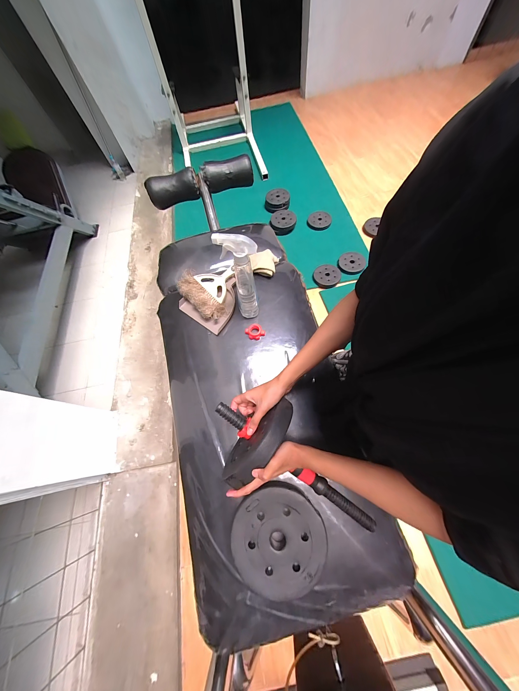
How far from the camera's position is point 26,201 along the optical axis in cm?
147.0

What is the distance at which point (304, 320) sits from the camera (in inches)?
24.74

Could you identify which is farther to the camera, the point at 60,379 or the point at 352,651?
the point at 60,379

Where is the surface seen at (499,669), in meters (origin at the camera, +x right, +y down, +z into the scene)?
(0.775, 1.048, 0.731)

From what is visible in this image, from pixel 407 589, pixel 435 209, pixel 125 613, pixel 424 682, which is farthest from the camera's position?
pixel 125 613

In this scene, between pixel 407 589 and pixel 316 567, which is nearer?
pixel 316 567

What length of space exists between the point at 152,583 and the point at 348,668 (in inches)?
30.29

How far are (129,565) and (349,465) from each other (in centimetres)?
113.8

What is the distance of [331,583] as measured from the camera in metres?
0.427

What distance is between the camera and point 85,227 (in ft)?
6.627

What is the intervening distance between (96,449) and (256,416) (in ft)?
3.233

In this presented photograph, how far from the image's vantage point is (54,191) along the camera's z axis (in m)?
1.825

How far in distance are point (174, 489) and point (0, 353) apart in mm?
1176

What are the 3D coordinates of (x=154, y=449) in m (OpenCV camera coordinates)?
(-0.491, 0.489, 1.059)

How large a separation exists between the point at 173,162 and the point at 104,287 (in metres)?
1.380

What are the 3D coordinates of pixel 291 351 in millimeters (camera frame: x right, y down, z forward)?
(84, 17, 584)

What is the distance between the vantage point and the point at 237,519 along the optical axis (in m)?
0.441

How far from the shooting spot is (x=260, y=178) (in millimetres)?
1861

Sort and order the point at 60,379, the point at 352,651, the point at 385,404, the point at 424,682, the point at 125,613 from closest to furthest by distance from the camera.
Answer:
the point at 385,404, the point at 352,651, the point at 424,682, the point at 125,613, the point at 60,379

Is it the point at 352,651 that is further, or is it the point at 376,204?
the point at 376,204

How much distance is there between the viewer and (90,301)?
6.015 feet

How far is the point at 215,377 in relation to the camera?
22.21 inches

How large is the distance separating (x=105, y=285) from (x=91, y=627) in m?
1.910
